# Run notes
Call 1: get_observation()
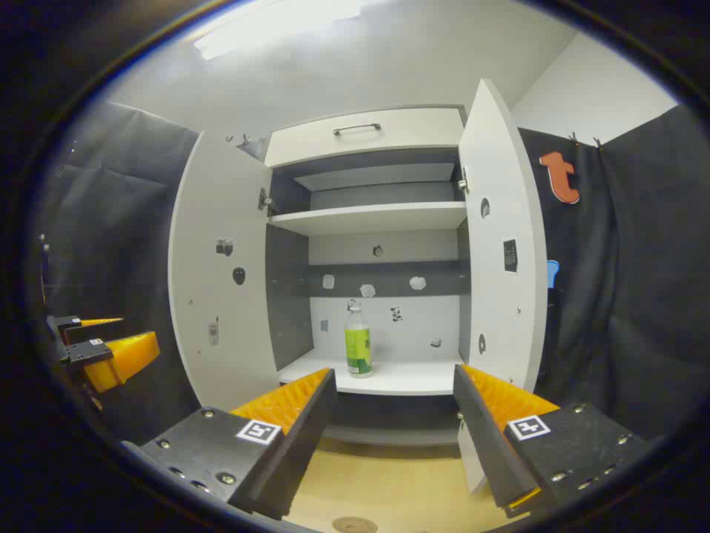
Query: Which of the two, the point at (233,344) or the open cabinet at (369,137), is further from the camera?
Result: open cabinet at (369,137)
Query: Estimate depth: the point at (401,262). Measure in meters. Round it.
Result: 0.77
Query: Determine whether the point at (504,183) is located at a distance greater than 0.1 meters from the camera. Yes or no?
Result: Yes
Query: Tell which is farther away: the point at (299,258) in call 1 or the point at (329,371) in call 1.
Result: point at (299,258) in call 1
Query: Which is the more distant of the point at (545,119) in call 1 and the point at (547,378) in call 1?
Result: point at (545,119) in call 1
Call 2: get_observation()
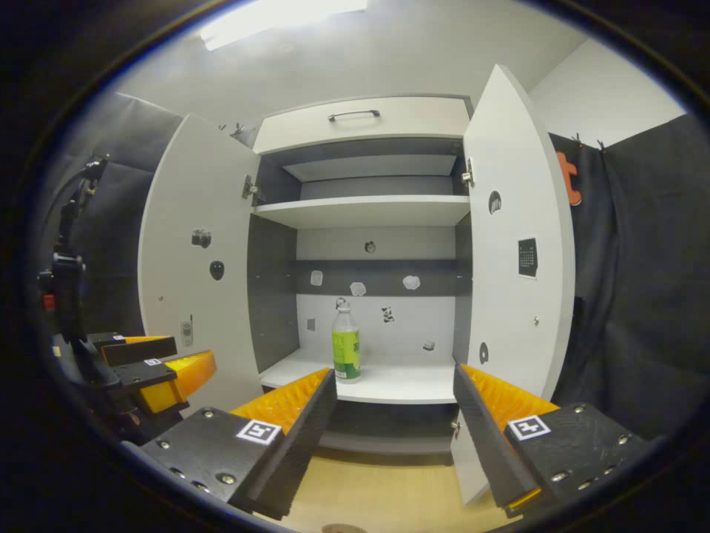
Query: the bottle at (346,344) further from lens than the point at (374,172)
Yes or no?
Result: No
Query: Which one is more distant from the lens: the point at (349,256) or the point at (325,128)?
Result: point at (349,256)
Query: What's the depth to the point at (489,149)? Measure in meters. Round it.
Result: 0.27
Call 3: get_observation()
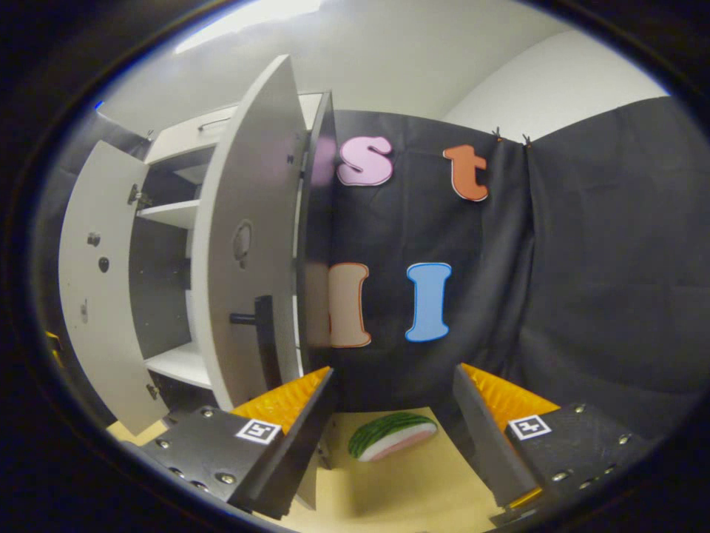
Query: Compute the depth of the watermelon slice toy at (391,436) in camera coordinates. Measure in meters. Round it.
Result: 0.57
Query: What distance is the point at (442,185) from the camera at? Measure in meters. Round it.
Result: 0.76
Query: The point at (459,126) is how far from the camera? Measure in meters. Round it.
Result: 0.77
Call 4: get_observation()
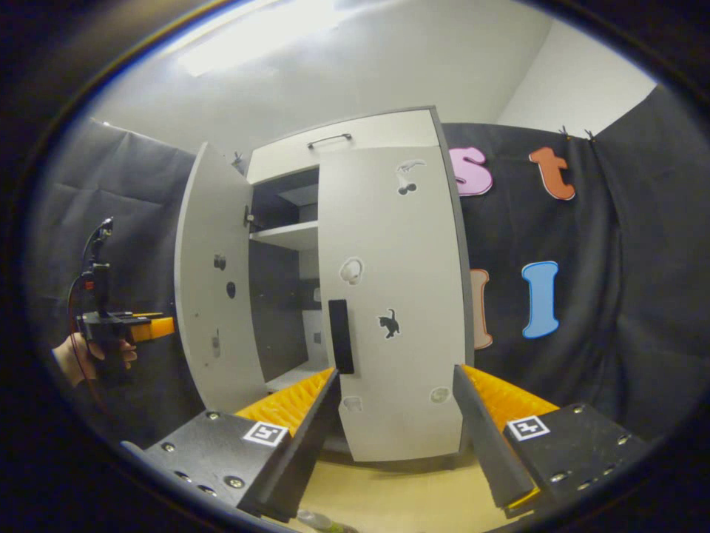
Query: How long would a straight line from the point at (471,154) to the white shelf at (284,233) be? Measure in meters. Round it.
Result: 0.73
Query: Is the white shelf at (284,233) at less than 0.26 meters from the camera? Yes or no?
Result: No
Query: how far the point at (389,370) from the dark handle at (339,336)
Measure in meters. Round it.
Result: 0.12
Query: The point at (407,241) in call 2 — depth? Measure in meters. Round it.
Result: 0.72
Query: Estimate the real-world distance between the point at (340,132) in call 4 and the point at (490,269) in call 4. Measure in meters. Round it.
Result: 0.67
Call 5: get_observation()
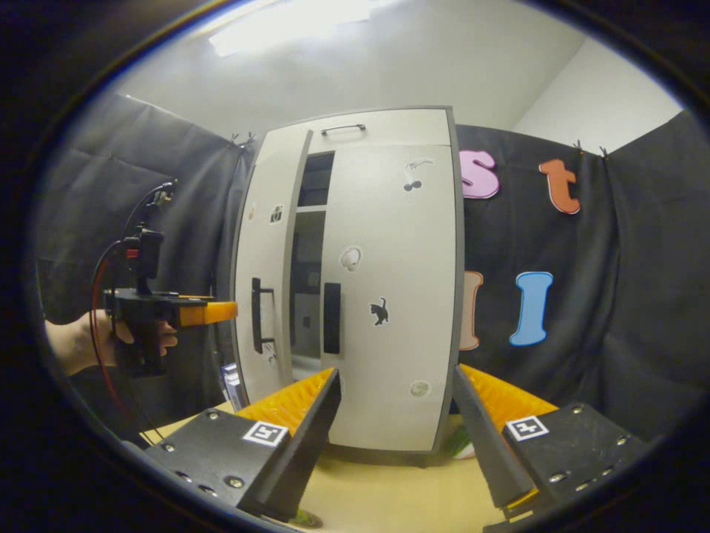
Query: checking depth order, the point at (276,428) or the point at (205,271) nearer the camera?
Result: point at (276,428)
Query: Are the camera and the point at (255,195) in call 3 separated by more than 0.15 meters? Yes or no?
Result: Yes
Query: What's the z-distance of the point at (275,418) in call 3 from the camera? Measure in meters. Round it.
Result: 0.08
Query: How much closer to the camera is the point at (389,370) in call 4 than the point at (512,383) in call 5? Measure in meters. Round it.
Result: 0.25
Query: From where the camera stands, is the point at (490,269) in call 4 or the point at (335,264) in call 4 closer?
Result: point at (335,264) in call 4
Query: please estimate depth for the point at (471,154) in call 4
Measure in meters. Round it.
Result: 0.72
